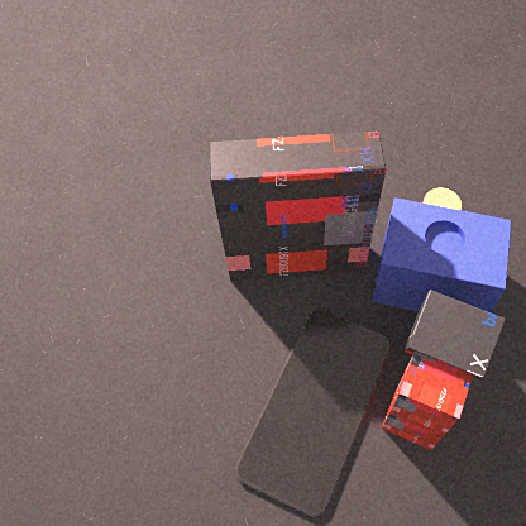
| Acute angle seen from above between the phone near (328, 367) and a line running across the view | 64 deg |
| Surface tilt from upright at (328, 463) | 90 deg |
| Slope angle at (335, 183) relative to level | 90 deg |
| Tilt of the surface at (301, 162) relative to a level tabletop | 0 deg |
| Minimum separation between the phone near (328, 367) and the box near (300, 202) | 36 millimeters |
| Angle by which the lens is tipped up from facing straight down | 28 deg |
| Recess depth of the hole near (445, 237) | 8 millimeters |
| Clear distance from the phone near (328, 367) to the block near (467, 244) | 28 millimeters |
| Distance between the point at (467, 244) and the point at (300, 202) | 145 millimeters |
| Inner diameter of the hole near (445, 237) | 33 millimeters |
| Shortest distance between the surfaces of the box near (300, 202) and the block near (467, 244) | 12 millimeters |
